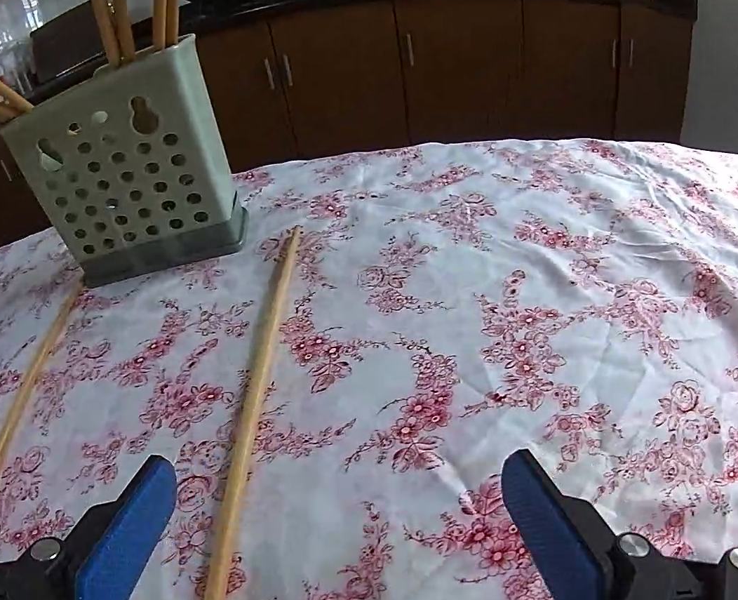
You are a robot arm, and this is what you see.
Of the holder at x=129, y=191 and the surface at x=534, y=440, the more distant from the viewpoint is the holder at x=129, y=191.
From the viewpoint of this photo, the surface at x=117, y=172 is 9 in away.
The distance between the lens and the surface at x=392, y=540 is 5 in.
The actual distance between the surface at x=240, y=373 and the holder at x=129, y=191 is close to 6 in.
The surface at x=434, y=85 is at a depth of 50 in.
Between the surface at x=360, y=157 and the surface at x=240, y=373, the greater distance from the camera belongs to the surface at x=360, y=157.
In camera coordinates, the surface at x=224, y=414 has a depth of 7 in.
